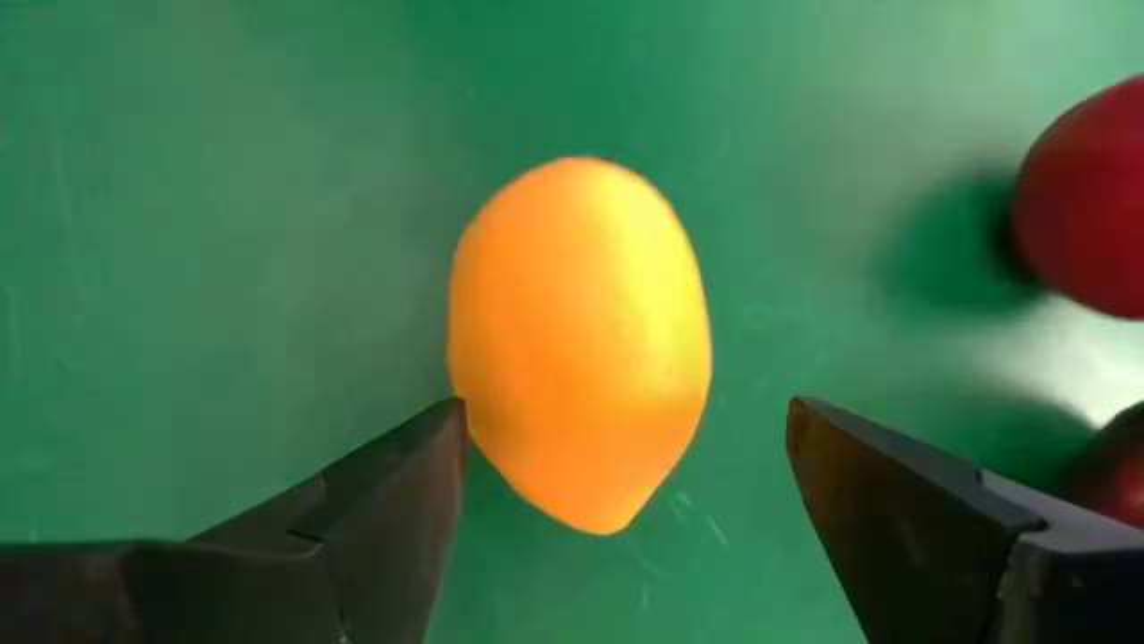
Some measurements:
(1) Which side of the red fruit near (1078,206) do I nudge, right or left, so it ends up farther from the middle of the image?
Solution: Left.
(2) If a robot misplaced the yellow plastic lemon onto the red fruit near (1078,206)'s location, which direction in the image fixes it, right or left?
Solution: Left.
